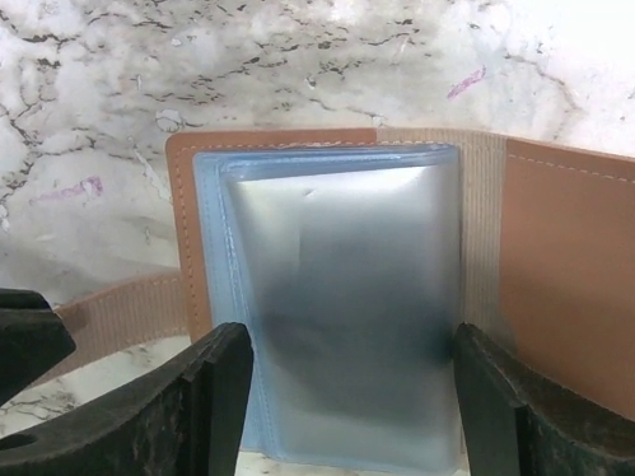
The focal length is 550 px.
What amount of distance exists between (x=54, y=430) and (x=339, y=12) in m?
0.113

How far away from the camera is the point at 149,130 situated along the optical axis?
0.164 metres

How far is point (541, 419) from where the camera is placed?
0.249 feet

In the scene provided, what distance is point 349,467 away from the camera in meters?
0.169

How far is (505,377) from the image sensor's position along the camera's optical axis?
0.097 meters

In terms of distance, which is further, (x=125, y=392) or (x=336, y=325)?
(x=336, y=325)

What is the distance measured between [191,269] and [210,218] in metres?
0.019

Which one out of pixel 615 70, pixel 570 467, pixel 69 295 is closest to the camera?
pixel 570 467

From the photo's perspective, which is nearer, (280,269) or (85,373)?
(280,269)

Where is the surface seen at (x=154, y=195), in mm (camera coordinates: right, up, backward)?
(-48, 12, -169)

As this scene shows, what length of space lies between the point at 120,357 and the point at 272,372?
2.37 inches

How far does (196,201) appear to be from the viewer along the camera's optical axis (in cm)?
15.8

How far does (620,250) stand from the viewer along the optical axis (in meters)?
0.115

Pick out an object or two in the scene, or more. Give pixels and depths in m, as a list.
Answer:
- marble table (18, 84): 0.170 m
- blue plastic sleeves (336, 238): 0.141 m
- card holder (617, 289): 0.117 m

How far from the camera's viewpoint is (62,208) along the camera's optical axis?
0.178 meters

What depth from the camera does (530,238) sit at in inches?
5.24

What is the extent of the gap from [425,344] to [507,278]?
1.09 inches

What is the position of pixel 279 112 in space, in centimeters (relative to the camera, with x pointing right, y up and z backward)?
(-1.0, 3.4, -15.3)
